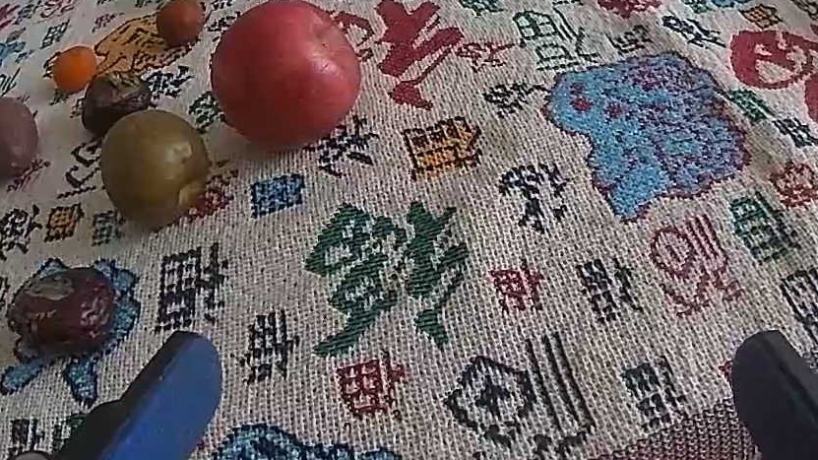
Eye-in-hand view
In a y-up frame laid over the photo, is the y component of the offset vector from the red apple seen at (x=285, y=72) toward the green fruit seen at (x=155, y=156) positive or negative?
Negative.

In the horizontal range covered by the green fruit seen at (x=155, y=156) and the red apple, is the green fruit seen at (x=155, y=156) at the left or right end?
Left.

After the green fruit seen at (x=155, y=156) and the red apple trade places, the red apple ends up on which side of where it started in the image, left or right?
Left.

